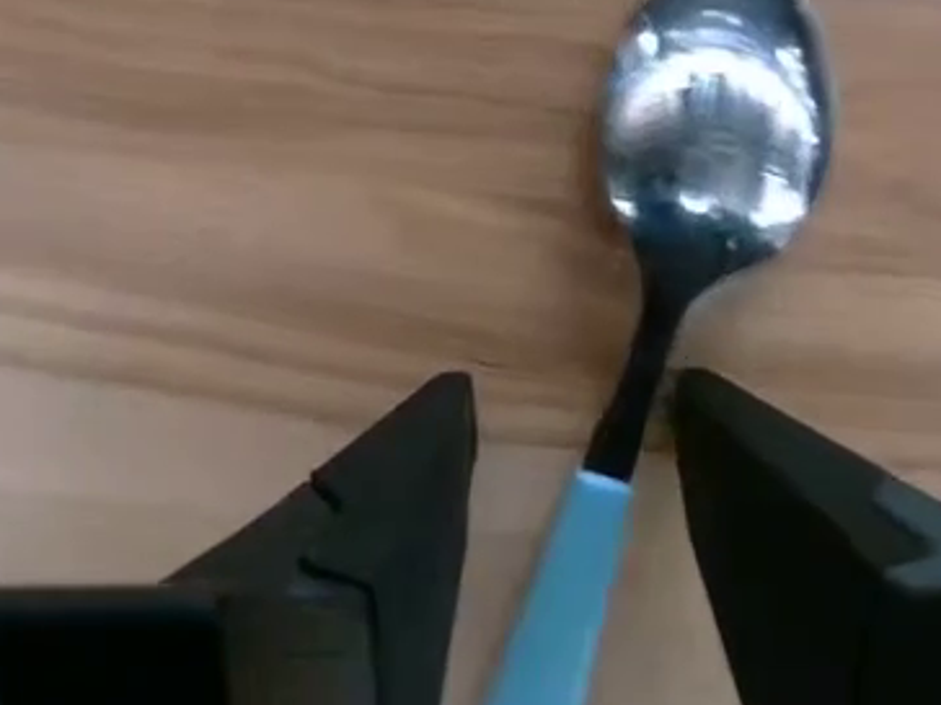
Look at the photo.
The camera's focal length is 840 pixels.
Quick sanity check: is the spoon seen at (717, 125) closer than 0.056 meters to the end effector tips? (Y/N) Y
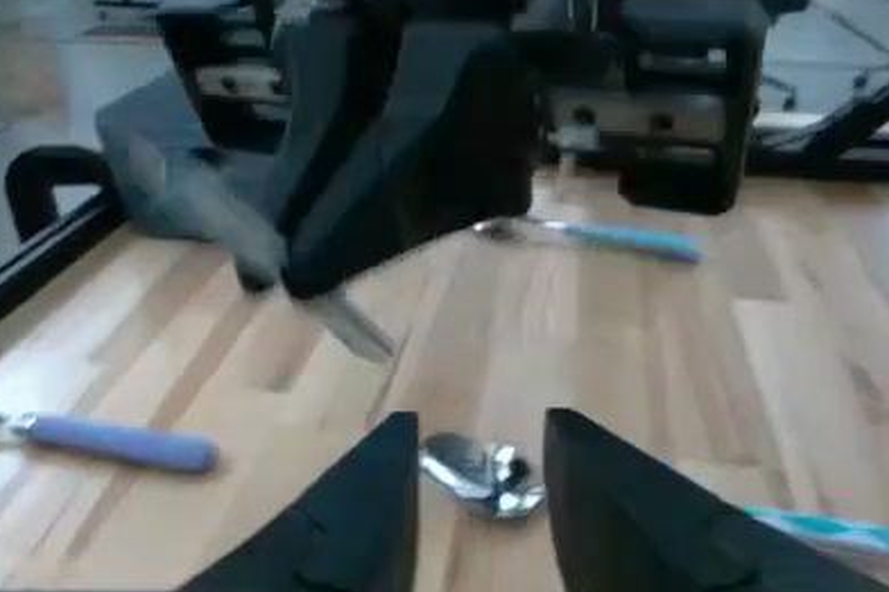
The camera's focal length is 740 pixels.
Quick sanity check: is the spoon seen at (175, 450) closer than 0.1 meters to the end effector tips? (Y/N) N
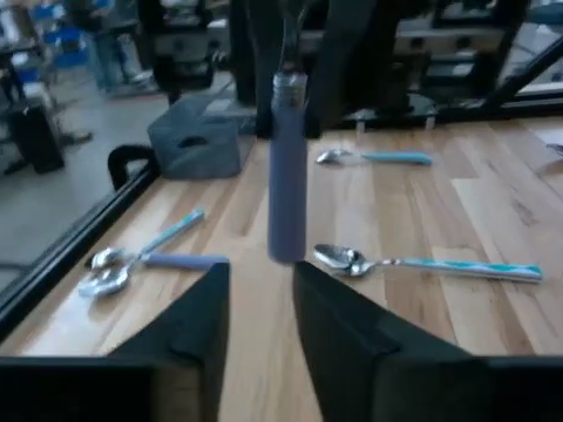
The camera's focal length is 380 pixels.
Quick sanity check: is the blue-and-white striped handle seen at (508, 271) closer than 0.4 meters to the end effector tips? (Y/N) Y
